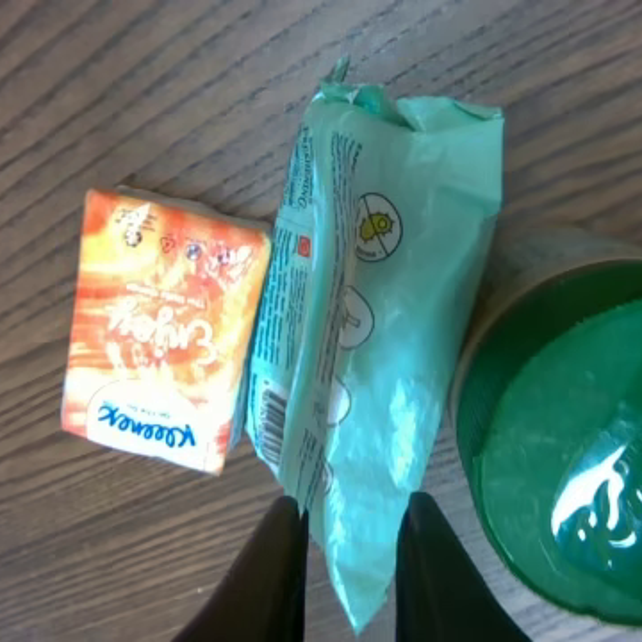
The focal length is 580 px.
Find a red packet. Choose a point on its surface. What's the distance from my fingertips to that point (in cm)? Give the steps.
Where the fingertips would meet: pixel (336, 527), depth ≈ 9.5 cm
Red packet: pixel (172, 259), depth ≈ 15.6 cm
Ahead = object depth - fingertip depth = 15.6 - 9.5 = 6.1 cm
Right of the fingertips ≈ -4.5 cm
Down from the fingertips ≈ -5.1 cm
Distance = √(ahead² + right² + down²) = √(6.1² + (-4.5)² + (-5.1)²) = 9.1 cm
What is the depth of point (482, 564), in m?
0.206
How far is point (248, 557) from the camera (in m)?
0.073
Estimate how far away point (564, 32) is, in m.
0.156
